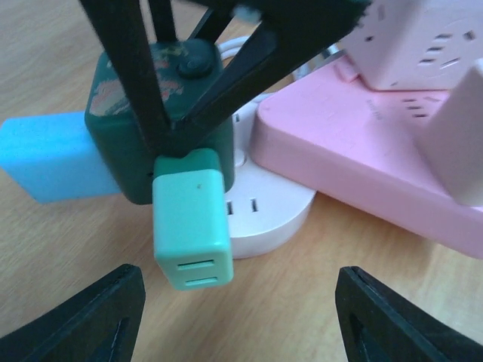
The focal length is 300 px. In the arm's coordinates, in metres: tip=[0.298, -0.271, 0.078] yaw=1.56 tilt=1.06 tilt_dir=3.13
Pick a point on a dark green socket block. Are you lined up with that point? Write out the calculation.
Dark green socket block: pixel (185, 79)
Where the gripper would land if lowered straight down: (242, 321)
Gap right in the image ≈ -0.023 m
Gap up in the image ≈ 0.075 m
Image right, in the arm's axes = (cos(yaw), sin(yaw)) = (cos(1.56), sin(1.56)) = (0.011, 1.000)
Image up, in the arm's axes = (-sin(yaw), cos(yaw)) = (-1.000, 0.011)
Move = gap right · image right + gap up · image up = -0.023 · (0.011, 1.000) + 0.075 · (-1.000, 0.011) = (-0.075, -0.022) m
Goal = tip + move = (0.298, -0.271) + (-0.075, -0.022) = (0.223, -0.293) m
Length of the move = √((-0.075)² + (-0.022)²) = 0.078 m
Lined up (within 0.02 m)? 0.078 ≥ 0.02, so no
